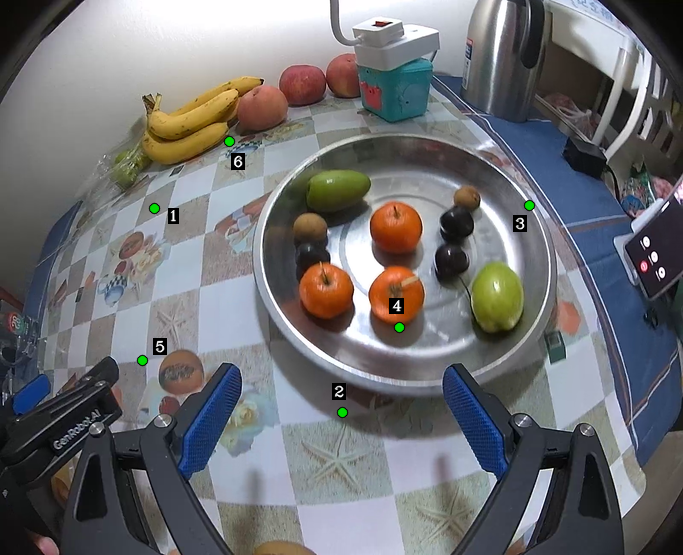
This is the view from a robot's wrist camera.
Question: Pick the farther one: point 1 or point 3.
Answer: Probably point 1.

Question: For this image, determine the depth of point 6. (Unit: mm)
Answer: Roughly 316mm from the viewpoint.

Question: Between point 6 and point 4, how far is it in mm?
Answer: Straight line: 352mm.

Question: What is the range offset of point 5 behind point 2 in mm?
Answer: 31mm, approximately.

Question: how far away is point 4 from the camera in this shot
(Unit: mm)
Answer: Roughly 180mm from the viewpoint.

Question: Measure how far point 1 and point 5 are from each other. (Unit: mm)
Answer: roughly 206mm

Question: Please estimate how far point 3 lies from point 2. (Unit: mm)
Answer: It comes to 224mm.

